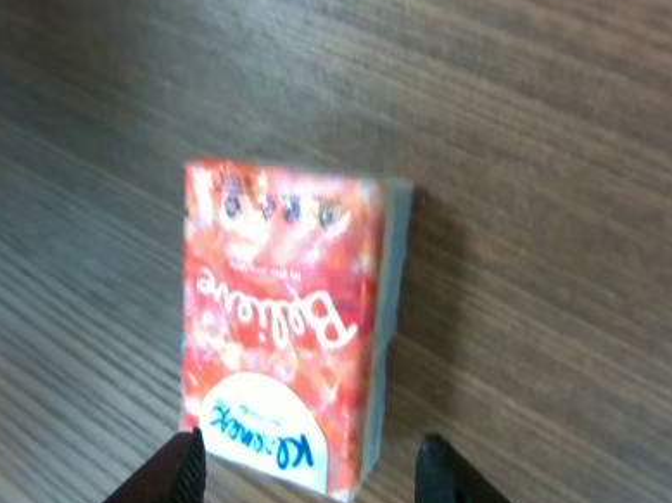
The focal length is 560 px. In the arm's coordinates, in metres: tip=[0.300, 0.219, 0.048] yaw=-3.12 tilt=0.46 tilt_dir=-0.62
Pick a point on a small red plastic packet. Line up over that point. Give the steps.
Small red plastic packet: pixel (292, 230)
Spot straight below the gripper: (355, 399)
Offset right in the picture ≈ -0.014 m
Offset up in the picture ≈ 0.036 m
Picture right, in the arm's axes = (cos(yaw), sin(yaw)) = (cos(-3.12), sin(-3.12)) = (-1.000, -0.022)
Picture up, in the arm's axes = (-sin(yaw), cos(yaw)) = (0.022, -1.000)
Move = offset right × picture right + offset up × picture up = -0.014 × (-1.000, -0.022) + 0.036 × (0.022, -1.000) = (0.015, -0.036) m
Goal = tip + move = (0.300, 0.219) + (0.015, -0.036) = (0.315, 0.183) m
Distance to move = √(0.015² + (-0.036)²) = 0.039 m
Already lined up (within 0.02 m)? 0.039 ≥ 0.02, so no
